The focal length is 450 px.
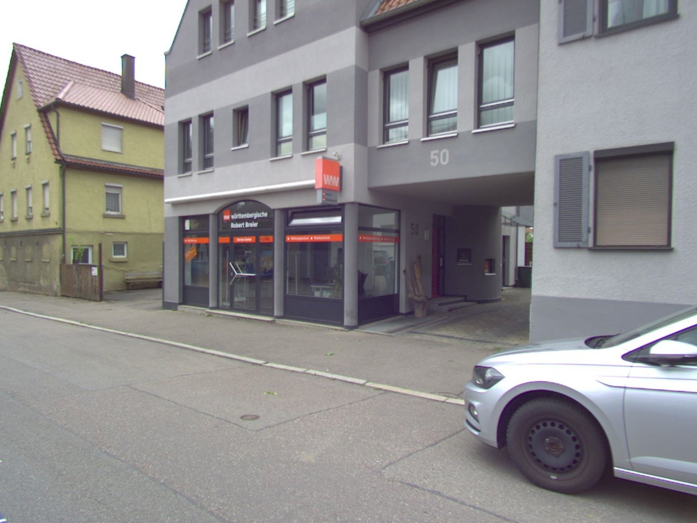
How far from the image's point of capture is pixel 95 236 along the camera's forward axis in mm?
20263

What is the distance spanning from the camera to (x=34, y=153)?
2075 cm

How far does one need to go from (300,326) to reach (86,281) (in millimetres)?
11491

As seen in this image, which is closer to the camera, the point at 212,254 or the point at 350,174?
the point at 350,174

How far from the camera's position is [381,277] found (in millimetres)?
13533

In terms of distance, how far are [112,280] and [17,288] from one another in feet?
18.8

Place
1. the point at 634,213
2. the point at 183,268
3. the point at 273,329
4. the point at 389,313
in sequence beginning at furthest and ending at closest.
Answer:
the point at 183,268 > the point at 389,313 > the point at 273,329 > the point at 634,213

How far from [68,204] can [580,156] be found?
20142 millimetres

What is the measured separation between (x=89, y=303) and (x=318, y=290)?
9.70 m

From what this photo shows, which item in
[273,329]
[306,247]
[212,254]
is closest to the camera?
[273,329]

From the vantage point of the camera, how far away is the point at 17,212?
22.2 metres

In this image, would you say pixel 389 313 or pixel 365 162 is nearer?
pixel 365 162

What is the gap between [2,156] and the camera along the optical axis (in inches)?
925

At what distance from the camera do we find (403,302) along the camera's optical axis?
11.8m

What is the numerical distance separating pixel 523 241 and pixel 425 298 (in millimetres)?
10073

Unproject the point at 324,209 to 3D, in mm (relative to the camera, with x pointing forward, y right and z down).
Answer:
(11957, -632, -1320)

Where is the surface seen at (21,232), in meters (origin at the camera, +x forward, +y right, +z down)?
(21.89, -16.53, -1.44)

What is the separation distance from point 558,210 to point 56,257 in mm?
20021

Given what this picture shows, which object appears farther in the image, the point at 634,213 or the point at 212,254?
the point at 212,254

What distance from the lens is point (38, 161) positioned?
806 inches

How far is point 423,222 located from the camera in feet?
41.0

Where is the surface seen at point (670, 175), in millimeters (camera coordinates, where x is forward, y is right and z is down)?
(6588, 4462, -1158)

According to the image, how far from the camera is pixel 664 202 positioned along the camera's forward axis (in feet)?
21.7
